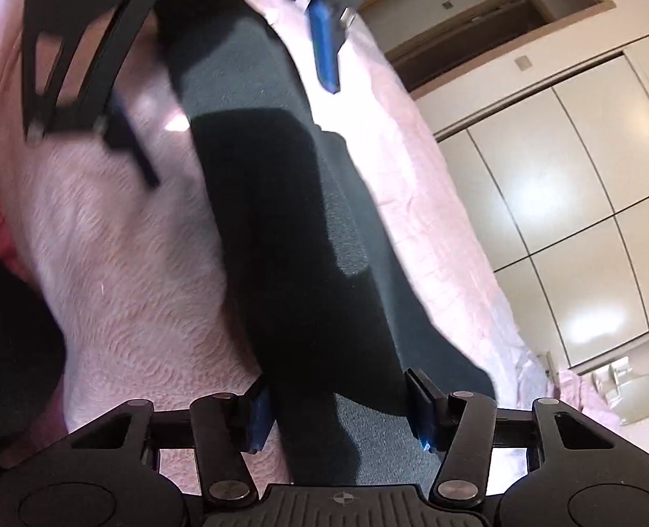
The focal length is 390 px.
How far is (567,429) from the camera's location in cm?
7.2

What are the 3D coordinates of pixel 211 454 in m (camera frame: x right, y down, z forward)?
(-0.023, 0.037, 0.067)

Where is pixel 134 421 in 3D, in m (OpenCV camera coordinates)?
(-0.043, 0.035, 0.075)

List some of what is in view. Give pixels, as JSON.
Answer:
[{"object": "garment", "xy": [287, 195]}]

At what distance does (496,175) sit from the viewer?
2.075 meters

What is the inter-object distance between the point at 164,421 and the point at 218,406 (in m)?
0.015

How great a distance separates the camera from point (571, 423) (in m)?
0.072

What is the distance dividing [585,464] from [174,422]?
0.287 feet

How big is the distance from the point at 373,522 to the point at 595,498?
0.121 ft

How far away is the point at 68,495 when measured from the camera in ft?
0.147

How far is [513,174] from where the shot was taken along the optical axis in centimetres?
203.1

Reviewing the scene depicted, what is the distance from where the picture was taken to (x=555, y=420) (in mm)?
73

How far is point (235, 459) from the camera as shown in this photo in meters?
0.067

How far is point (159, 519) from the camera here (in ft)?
0.147

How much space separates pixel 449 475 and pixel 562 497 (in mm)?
22
